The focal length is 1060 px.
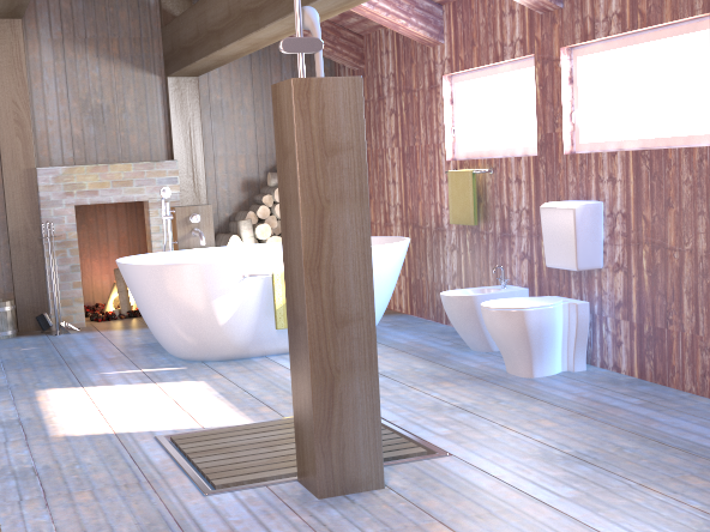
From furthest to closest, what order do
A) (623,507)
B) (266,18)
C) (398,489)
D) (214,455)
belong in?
1. (266,18)
2. (214,455)
3. (398,489)
4. (623,507)

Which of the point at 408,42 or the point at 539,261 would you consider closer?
the point at 539,261

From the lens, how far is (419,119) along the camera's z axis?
7.80 m

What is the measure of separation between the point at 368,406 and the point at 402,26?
13.3 feet

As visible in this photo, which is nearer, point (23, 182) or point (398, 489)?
point (398, 489)

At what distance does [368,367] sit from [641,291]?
6.99 ft

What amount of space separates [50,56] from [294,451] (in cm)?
530

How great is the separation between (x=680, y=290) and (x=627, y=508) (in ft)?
6.10

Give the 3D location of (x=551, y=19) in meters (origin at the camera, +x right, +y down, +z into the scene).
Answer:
(1.09, -1.37, 5.99)

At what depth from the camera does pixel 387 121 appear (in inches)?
330

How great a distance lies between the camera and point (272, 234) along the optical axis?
8953 millimetres

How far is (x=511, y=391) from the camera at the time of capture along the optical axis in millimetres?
5339

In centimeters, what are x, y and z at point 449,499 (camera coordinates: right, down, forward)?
(33, 81, 369)

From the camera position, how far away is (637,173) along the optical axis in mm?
5337

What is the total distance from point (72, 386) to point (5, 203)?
284cm

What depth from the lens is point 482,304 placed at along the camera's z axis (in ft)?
18.6

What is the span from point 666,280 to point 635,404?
666 mm

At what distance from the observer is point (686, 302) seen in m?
5.05

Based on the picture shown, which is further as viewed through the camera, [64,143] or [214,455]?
[64,143]

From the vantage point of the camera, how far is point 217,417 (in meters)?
5.12

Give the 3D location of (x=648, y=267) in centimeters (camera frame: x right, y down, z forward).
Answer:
(146, 1, 531)

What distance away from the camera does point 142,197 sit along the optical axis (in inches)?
342

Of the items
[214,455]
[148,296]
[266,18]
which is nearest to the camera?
[214,455]
